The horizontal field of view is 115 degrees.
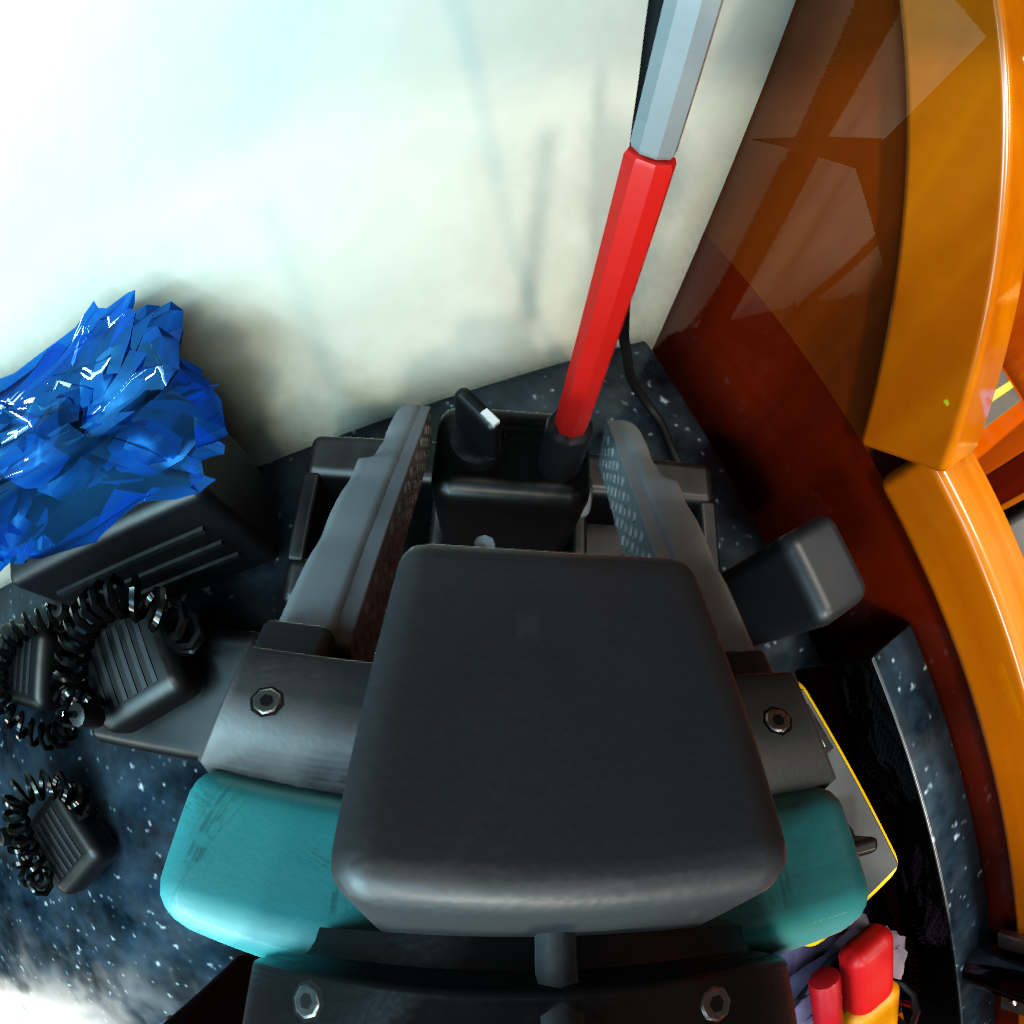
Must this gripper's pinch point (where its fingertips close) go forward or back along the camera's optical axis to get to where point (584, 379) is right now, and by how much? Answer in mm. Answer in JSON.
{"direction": "back", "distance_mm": 60}

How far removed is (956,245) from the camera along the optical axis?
0.380 ft

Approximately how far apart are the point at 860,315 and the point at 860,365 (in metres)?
0.024

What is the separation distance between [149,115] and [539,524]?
19.2cm

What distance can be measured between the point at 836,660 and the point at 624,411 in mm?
203

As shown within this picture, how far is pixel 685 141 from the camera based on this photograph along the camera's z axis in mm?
190

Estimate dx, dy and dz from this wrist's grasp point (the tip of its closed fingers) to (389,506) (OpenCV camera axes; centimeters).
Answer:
(-2.9, 2.4, -5.5)

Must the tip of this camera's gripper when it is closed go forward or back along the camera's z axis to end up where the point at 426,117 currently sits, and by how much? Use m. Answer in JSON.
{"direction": "back", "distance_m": 0.022}

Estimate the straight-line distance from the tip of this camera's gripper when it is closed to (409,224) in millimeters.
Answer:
109

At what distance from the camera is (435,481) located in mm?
153

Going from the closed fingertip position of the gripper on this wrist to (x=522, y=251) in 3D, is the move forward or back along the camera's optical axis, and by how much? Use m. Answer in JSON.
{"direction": "forward", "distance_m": 0.064}

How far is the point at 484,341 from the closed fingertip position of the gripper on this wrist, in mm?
142

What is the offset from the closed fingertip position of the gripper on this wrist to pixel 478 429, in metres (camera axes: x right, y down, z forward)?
(-0.011, 0.003, -0.030)

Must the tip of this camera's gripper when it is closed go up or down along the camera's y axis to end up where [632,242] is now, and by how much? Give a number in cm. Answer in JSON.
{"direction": "up", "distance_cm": 1.7}

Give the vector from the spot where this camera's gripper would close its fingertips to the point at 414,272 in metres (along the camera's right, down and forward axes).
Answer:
(-0.047, -0.086, 0.050)

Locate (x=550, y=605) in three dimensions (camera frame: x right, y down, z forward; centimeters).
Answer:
(0.3, 0.8, 4.5)

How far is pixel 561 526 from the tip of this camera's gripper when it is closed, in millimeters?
34

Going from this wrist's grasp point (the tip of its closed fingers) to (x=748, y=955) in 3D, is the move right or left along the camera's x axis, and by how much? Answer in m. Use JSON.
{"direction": "right", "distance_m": 0.021}

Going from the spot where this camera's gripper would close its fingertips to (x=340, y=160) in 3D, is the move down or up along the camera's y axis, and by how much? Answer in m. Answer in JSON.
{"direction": "up", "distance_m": 0.103}

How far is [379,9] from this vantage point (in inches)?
3.88
